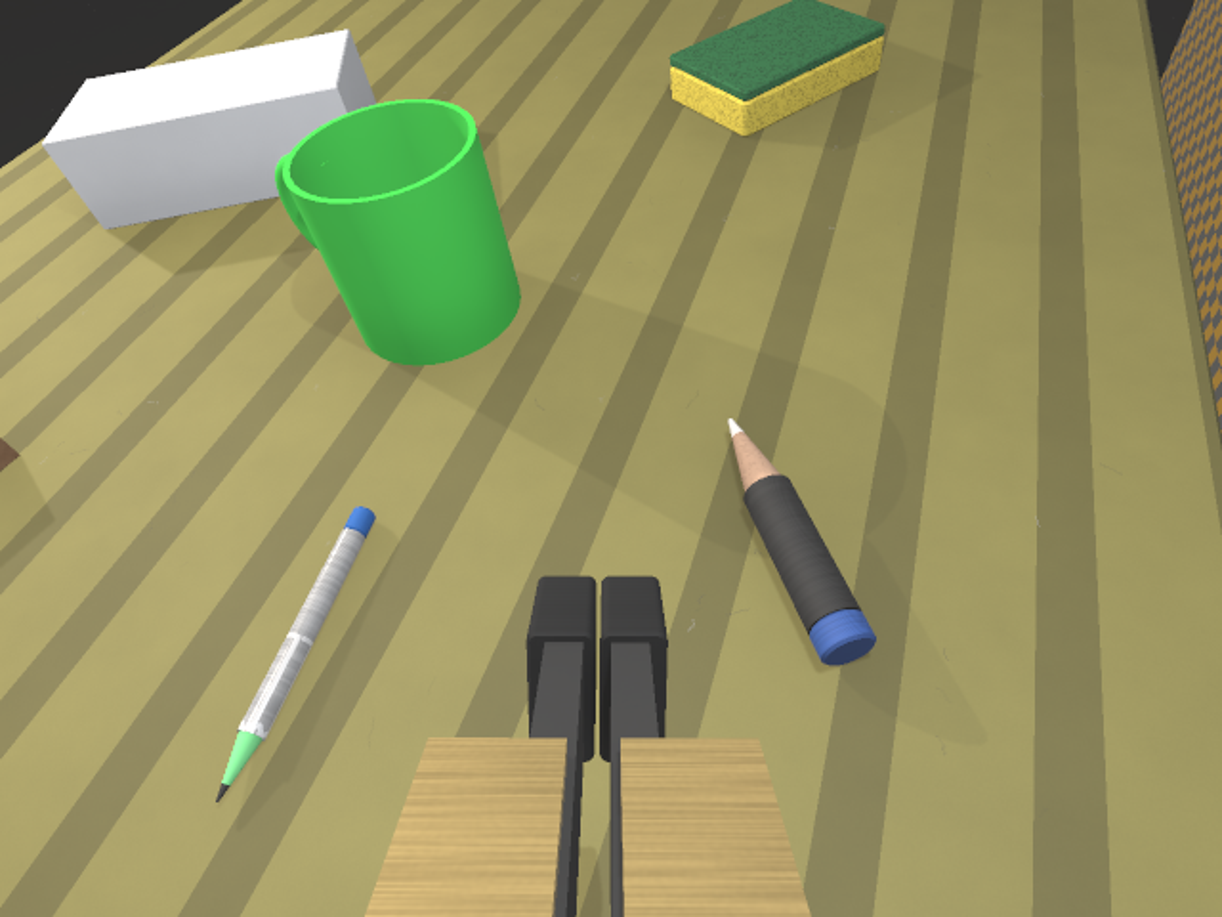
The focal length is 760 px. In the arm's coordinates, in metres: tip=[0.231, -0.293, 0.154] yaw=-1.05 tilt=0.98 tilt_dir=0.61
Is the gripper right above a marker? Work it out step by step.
Marker: at (802, 558)
Going straight down, the gripper lands at: (654, 816)
Gap right in the image ≈ 0.053 m
Gap up in the image ≈ 0.073 m
Image right, in the arm's axes = (cos(yaw), sin(yaw)) = (cos(-1.05), sin(-1.05)) = (0.498, -0.867)
Image up, in the arm's axes = (-sin(yaw), cos(yaw)) = (0.867, 0.498)
Move = gap right × image right + gap up × image up = 0.053 × (0.498, -0.867) + 0.073 × (0.867, 0.498) = (0.090, -0.010) m
Target = tip + move = (0.231, -0.293) + (0.090, -0.010) = (0.321, -0.303) m
Distance to move = √(0.090² + (-0.010)²) = 0.091 m
Lined up (within 0.02 m)? 0.091 ≥ 0.02, so no
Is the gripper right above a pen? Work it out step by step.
Pen: at (296, 644)
Going straight down, the gripper lands at: (654, 816)
Gap right in the image ≈ -0.123 m
Gap up in the image ≈ 0.057 m
Image right, in the arm's axes = (cos(yaw), sin(yaw)) = (cos(-1.05), sin(-1.05)) = (0.498, -0.867)
Image up, in the arm's axes = (-sin(yaw), cos(yaw)) = (0.867, 0.498)
Move = gap right × image right + gap up × image up = -0.123 × (0.498, -0.867) + 0.057 × (0.867, 0.498) = (-0.012, 0.135) m
Target = tip + move = (0.231, -0.293) + (-0.012, 0.135) = (0.219, -0.158) m
Distance to move = √((-0.012)² + 0.135²) = 0.136 m
Lined up (within 0.02 m)? 0.136 ≥ 0.02, so no
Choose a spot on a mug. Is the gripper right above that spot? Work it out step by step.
Mug: at (413, 239)
Going straight down, the gripper lands at: (654, 816)
Gap right in the image ≈ -0.088 m
Gap up in the image ≈ 0.207 m
Image right, in the arm's axes = (cos(yaw), sin(yaw)) = (cos(-1.05), sin(-1.05)) = (0.498, -0.867)
Image up, in the arm's axes = (-sin(yaw), cos(yaw)) = (0.867, 0.498)
Move = gap right × image right + gap up × image up = -0.088 × (0.498, -0.867) + 0.207 × (0.867, 0.498) = (0.136, 0.179) m
Target = tip + move = (0.231, -0.293) + (0.136, 0.179) = (0.367, -0.114) m
Distance to move = √(0.136² + 0.179²) = 0.225 m
Lined up (within 0.02 m)? 0.225 ≥ 0.02, so no
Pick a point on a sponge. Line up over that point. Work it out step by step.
Sponge: at (776, 63)
Going straight down, the gripper lands at: (654, 816)
Gap right in the image ≈ 0.089 m
Gap up in the image ≈ 0.408 m
Image right, in the arm's axes = (cos(yaw), sin(yaw)) = (cos(-1.05), sin(-1.05)) = (0.498, -0.867)
Image up, in the arm's axes = (-sin(yaw), cos(yaw)) = (0.867, 0.498)
Move = gap right × image right + gap up × image up = 0.089 × (0.498, -0.867) + 0.408 × (0.867, 0.498) = (0.398, 0.126) m
Target = tip + move = (0.231, -0.293) + (0.398, 0.126) = (0.629, -0.167) m
Distance to move = √(0.398² + 0.126²) = 0.417 m
Lined up before moving (within 0.02 m)? 0.417 ≥ 0.02, so no
